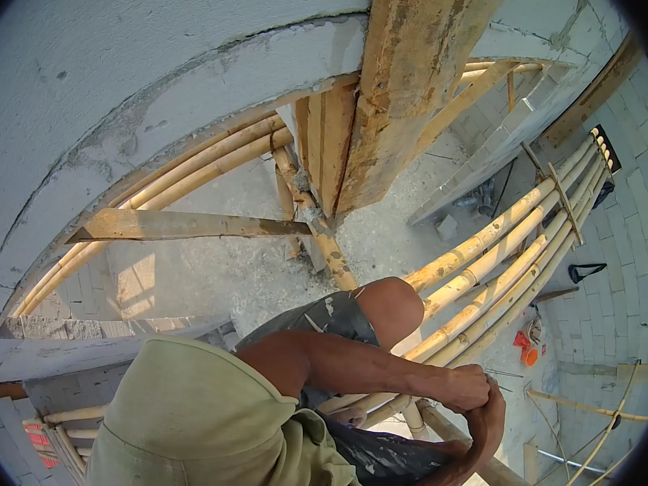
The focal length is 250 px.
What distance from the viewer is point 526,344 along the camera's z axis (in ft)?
6.773

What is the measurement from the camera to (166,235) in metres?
0.403

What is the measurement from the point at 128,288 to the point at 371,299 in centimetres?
299.0

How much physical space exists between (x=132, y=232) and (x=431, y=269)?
750 millimetres

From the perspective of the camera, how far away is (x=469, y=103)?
1.680 feet

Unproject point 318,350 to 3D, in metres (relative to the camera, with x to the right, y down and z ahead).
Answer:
(-0.006, 0.138, 0.301)

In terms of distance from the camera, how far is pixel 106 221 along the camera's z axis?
11.27 inches

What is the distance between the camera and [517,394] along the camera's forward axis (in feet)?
6.172

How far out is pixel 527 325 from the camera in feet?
6.746

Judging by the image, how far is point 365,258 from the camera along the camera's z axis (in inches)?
92.76

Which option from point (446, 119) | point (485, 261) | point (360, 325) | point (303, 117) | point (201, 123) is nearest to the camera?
point (201, 123)

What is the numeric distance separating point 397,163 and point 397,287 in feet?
1.035

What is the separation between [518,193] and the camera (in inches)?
82.30

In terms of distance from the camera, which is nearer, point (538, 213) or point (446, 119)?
point (446, 119)

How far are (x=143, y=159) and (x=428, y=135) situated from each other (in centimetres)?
70.4

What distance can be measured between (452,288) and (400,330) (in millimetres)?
439

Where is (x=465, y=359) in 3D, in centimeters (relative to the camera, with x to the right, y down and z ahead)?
(46.1, 37.3, 64.7)

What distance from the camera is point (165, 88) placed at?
0.435ft

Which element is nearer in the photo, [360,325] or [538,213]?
[360,325]

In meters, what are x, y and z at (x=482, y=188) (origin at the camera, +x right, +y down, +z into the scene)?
(1.937, -0.652, 2.544)

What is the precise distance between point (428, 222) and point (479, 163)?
4.177 ft

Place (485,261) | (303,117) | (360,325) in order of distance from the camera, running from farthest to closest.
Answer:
(485,261) → (303,117) → (360,325)

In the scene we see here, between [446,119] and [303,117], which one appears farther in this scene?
[446,119]
